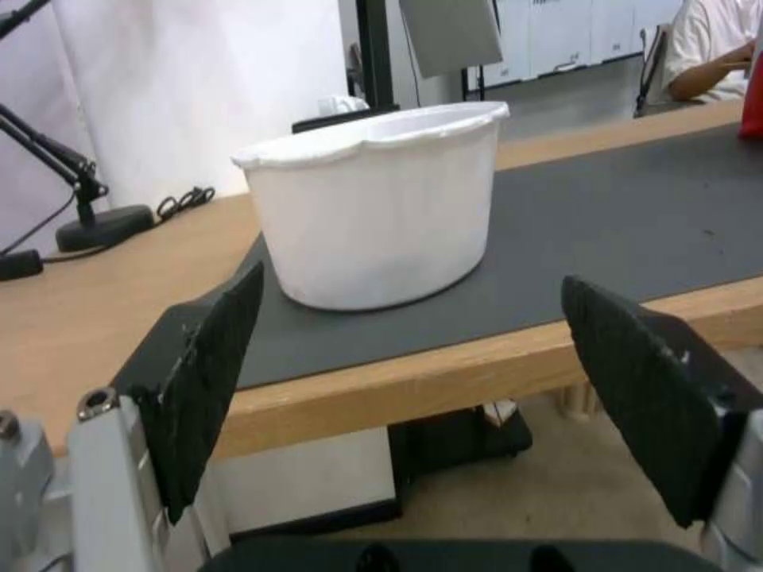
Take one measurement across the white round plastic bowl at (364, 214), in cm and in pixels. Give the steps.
Physical size ≈ 18.8 cm
Edge pixels: (265, 236), (491, 187)
Apparent size = √((491 − 265)² + (236 − 187)²) = 231 px
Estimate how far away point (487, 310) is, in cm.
29.5
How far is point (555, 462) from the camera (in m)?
1.19
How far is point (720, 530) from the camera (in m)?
0.07
